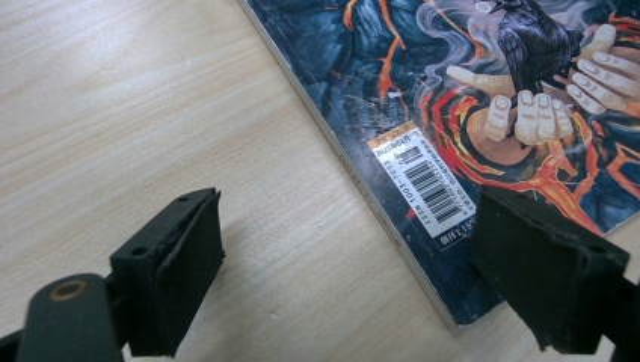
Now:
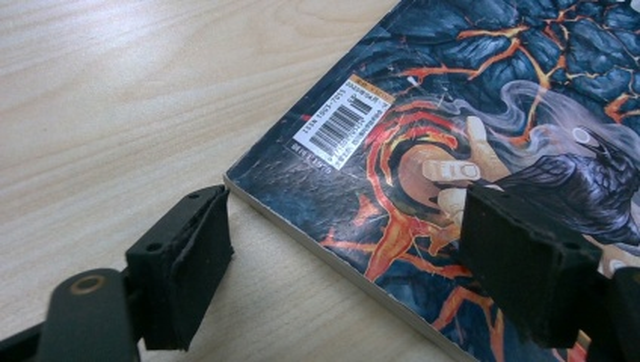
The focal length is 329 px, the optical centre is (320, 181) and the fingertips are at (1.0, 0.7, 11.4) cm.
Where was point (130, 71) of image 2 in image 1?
[89, 63]
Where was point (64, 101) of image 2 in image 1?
[27, 97]
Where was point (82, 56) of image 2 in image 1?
[43, 55]
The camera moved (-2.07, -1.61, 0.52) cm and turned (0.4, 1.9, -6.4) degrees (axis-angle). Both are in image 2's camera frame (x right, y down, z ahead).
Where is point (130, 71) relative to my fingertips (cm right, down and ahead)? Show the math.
Same point in image 1: (89, 63)
Lens distortion: small
Corrected for the turn = (89, 63) rotated by (-0.4, -1.9, 6.4) degrees = (88, 37)
Shift in x = 88 - 130 = -42 px
Pixels from centre = 88 - 320 = -232 px
Depth = (focal length × move right - pixels from centre × move ahead) / shift = (329 × (-2.07) - (-232) × 0.52) / (-42) = (-681.03 - (-120.64)) / (-42) = -560.39 / (-42) = 13.3 cm
Right of the camera = (x - centre x) × depth / focal length = (130 - 320) × 13.3 / 329 = -7.7 cm
Down from the camera = (y - centre y) × depth / focal length = (71 - 181) × 13.3 / 329 = -4.4 cm
From the fingertips = (right, down, depth) - fingertips = (-7.7, -4.4, 13.3) - (1.0, 0.7, 11.4) = (-8.7, -5.1, 1.9) cm
Between the fingers? no
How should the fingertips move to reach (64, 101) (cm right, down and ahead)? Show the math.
Same point in image 1: (27, 97)
Lens distortion: small
Corrected for the turn = (27, 97) rotated by (-0.4, -1.9, 6.4) degrees = (19, 63)
Shift in x = 19 - 64 = -45 px
Pixels from centre = 19 - 320 = -301 px
Depth = (focal length × move right - pixels from centre × move ahead) / shift = (329 × (-2.07) - (-301) × 0.52) / (-45) = (-681.03 - (-156.52)) / (-45) = -524.51 / (-45) = 11.7 cm
Right of the camera = (x - centre x) × depth / focal length = (64 - 320) × 11.7 / 329 = -9.1 cm
Down from the camera = (y - centre y) × depth / focal length = (101 - 181) × 11.7 / 329 = -2.8 cm
From the fingertips = (right, down, depth) - fingertips = (-9.1, -2.8, 11.7) - (1.0, 0.7, 11.4) = (-10.1, -3.5, 0.3) cm
Between the fingers? no
